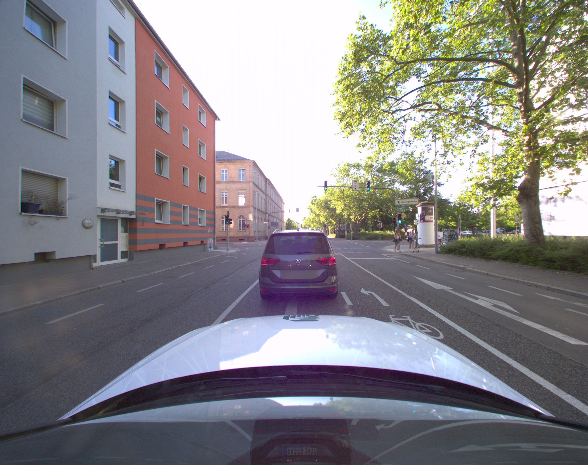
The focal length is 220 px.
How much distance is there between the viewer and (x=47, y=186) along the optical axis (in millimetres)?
7419

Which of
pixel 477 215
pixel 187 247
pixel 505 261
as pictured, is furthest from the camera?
pixel 477 215

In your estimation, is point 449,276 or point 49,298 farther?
point 449,276

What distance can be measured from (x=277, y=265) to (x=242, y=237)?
34.0 meters

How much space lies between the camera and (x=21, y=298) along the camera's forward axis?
5354mm

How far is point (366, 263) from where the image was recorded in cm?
1116

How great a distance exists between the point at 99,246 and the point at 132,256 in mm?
1722

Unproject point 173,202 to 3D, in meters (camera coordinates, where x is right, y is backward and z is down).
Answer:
(-7.93, -14.02, -1.80)

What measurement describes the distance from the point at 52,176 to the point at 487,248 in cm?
1838

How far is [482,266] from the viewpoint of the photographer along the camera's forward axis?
9.58 metres

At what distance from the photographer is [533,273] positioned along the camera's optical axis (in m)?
7.80

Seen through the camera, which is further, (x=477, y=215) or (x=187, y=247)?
(x=477, y=215)

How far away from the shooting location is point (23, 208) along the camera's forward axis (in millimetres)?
6570

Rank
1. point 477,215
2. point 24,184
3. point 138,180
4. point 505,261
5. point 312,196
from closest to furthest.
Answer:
point 24,184 → point 505,261 → point 138,180 → point 477,215 → point 312,196

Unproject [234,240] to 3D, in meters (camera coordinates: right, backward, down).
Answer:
(-10.71, -37.30, 1.48)

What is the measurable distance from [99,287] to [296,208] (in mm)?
35127

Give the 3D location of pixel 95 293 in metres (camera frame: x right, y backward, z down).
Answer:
(-5.39, -5.85, 1.64)

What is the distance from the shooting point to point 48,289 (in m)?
6.02

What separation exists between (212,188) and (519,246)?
20.7m

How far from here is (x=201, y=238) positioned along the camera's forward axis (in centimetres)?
1775

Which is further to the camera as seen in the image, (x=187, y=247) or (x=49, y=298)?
(x=187, y=247)

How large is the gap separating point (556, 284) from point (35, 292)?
14381mm

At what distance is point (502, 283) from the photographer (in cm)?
689
